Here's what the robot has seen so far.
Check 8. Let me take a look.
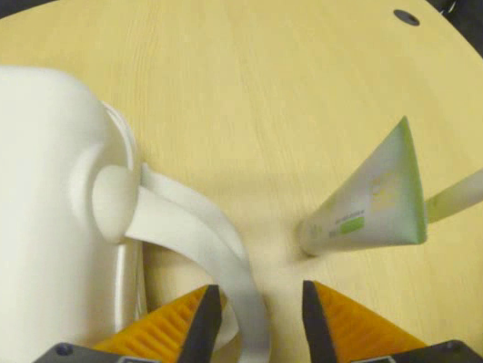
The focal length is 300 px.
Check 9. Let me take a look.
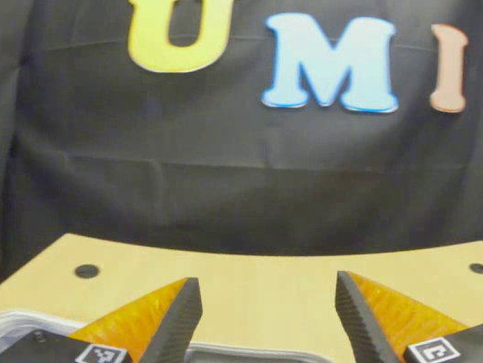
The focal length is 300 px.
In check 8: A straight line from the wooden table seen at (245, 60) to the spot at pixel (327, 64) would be 4.3 inches long.
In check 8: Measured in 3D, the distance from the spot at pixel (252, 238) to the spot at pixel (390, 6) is 21.9 inches.
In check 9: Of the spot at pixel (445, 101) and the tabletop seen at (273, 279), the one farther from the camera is the spot at pixel (445, 101).
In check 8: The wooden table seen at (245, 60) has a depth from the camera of 13.2 inches.
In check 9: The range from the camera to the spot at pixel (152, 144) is 34.0 inches.
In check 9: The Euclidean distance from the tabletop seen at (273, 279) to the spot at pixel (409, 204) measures 23.7 inches.
